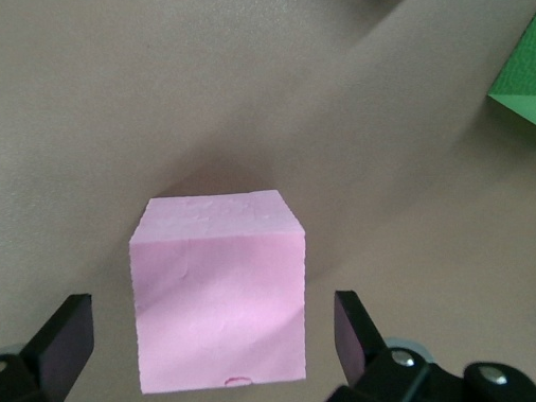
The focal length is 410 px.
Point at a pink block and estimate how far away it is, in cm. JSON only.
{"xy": [218, 259], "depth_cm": 14.5}
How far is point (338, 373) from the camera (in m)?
0.224
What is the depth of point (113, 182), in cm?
19.5
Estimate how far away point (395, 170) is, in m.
0.209
